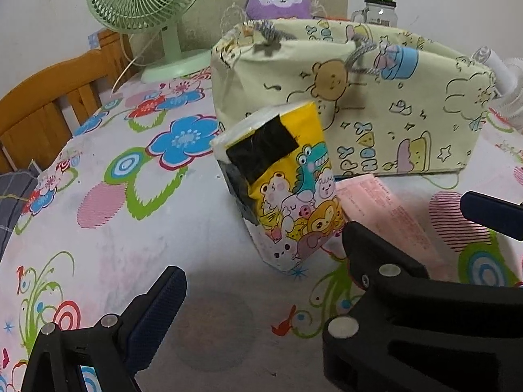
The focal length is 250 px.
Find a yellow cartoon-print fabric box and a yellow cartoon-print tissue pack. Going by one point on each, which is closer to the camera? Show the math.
Yellow cartoon-print fabric box: at (413, 117), depth ≈ 13.9 cm
Yellow cartoon-print tissue pack: at (273, 159), depth ≈ 10.5 cm
Depths: 10.5 < 13.9
Closer to the camera: yellow cartoon-print tissue pack
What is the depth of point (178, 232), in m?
0.152
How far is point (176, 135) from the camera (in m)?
0.238
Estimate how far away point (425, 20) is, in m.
0.506
